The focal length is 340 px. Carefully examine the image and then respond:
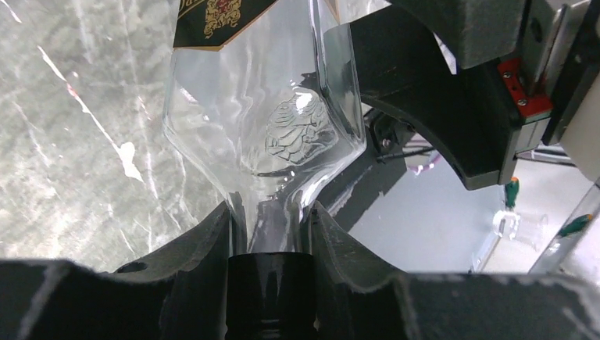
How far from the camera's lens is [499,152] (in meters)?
0.122

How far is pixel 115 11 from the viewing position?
0.242 m

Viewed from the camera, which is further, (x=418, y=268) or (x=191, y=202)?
(x=418, y=268)

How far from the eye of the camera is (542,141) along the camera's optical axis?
11.2 cm

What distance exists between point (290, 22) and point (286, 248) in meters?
0.075

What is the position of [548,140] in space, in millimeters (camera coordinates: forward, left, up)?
(108, -79, 9)

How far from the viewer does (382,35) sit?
0.168m

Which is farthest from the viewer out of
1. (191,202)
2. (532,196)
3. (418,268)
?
(532,196)

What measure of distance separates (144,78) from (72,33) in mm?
55

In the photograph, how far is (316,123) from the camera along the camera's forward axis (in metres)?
0.115

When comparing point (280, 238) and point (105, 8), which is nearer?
point (280, 238)

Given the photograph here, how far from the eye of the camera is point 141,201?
0.276 m

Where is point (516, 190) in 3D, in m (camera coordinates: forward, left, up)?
(0.855, -0.541, -0.051)

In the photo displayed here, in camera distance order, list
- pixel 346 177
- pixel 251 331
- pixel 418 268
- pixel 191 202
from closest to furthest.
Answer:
pixel 251 331, pixel 191 202, pixel 346 177, pixel 418 268

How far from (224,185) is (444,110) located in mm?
97

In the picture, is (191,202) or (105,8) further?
(191,202)

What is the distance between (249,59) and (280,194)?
0.152 feet

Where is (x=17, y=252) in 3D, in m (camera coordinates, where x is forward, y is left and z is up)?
(0.226, 0.196, -0.057)

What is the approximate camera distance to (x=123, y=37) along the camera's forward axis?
0.248 m

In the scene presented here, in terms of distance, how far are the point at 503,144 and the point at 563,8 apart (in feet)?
0.178

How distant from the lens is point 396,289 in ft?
0.108

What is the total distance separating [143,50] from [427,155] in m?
0.452

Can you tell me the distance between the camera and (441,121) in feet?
0.470
